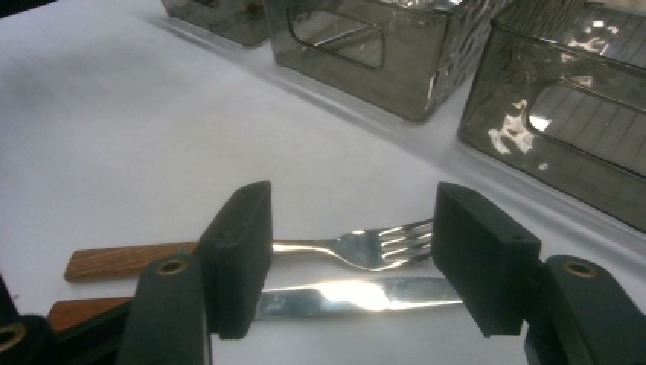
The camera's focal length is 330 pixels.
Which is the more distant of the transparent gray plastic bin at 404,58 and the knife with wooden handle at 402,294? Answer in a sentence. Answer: The transparent gray plastic bin lies farther out.
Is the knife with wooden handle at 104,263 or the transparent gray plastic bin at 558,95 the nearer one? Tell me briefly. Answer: The knife with wooden handle.
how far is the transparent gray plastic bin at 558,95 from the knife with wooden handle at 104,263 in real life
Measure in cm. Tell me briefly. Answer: About 30.4 centimetres.
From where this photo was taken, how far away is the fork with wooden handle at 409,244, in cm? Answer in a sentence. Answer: It's 17.3 centimetres away.
